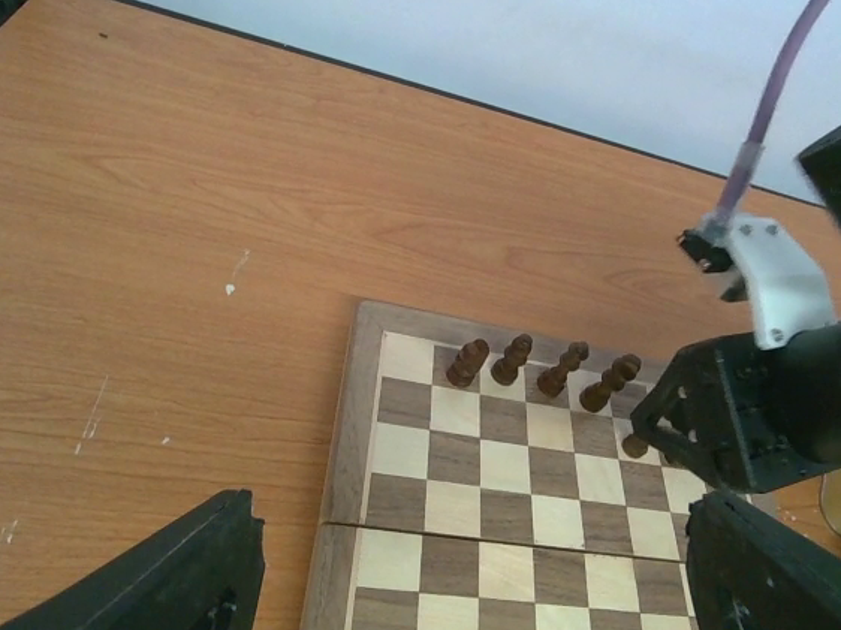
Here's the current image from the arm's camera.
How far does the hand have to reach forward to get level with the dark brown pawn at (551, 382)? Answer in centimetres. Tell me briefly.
Approx. 24.9 cm.
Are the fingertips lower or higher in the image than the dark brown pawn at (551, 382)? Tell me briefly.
The fingertips are lower in the image.
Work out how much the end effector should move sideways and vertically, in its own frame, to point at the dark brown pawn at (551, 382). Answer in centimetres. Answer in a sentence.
It's 4.8 cm right and 12.2 cm down in the gripper's frame.
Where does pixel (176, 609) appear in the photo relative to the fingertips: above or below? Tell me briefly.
In the photo, pixel (176, 609) is below the fingertips.
